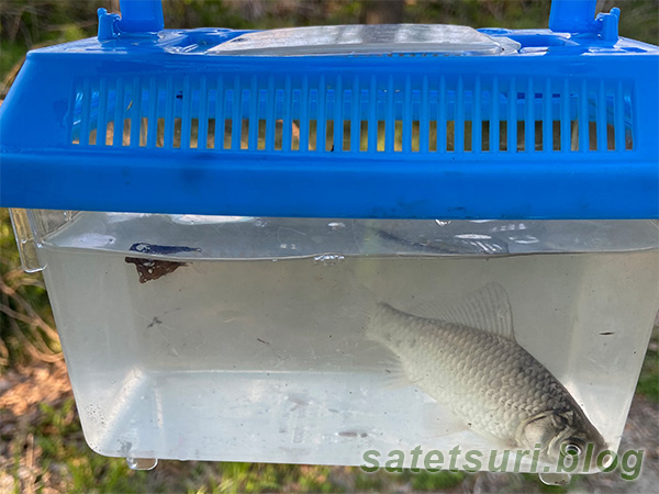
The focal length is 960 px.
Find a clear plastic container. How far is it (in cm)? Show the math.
Position in the image: (309, 320)
Endpoints: (63, 337), (656, 311)
Size in the image = sqrt((656 - 63)^2 + (337 - 311)^2) = 594 px
Real size: about 18.1 cm
Distance from the camera = focal length * real size / size in the image = 960 * 18.1 / 594 = 29.3 cm
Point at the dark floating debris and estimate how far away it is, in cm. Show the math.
Position in the image: (156, 264)
Endpoints: (127, 262), (200, 251)
Size in the image = sqrt((200 - 127)^2 + (262 - 251)^2) = 74 px
Real size: about 2.2 cm
Distance from the camera = focal length * real size / size in the image = 960 * 2.2 / 74 = 28.5 cm
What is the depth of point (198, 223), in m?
0.292
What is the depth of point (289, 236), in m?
0.290
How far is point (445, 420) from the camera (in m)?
0.300
